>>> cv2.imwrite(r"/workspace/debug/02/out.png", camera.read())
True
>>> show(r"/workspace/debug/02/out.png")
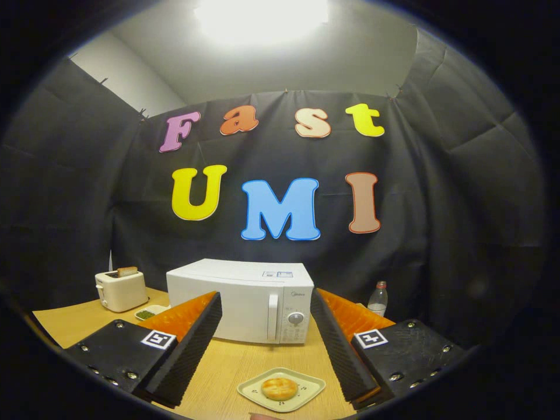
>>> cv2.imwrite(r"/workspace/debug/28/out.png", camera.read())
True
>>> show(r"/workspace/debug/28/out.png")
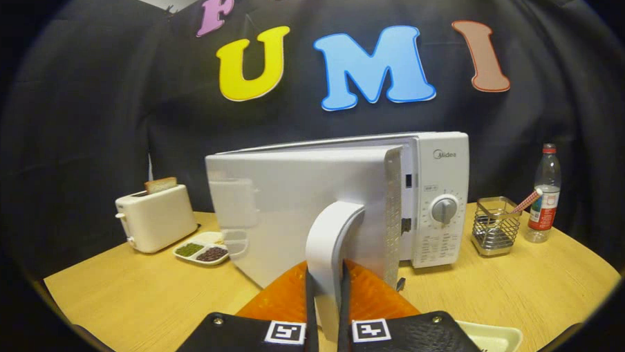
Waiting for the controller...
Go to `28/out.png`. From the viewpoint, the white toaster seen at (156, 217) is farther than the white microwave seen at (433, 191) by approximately twenty-one centimetres.
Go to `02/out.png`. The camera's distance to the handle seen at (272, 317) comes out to thirty-nine centimetres.
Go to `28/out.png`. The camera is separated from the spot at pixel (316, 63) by sixty-three centimetres.
